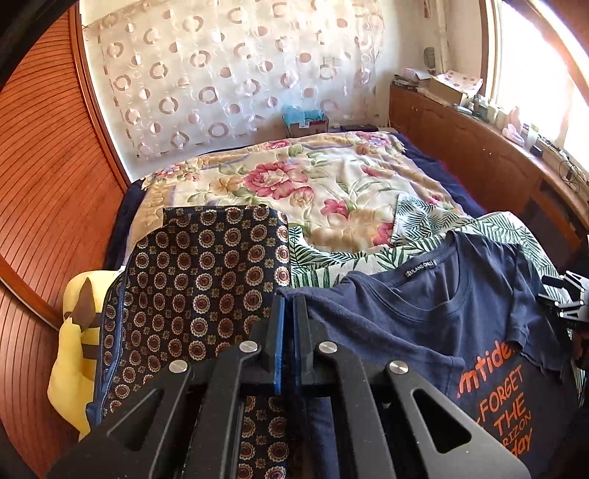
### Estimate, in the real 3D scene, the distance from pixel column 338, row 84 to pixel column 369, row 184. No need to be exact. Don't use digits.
fifty inches

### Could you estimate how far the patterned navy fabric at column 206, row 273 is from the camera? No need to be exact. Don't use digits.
seven inches

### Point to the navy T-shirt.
column 405, row 324

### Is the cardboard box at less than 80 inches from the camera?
yes

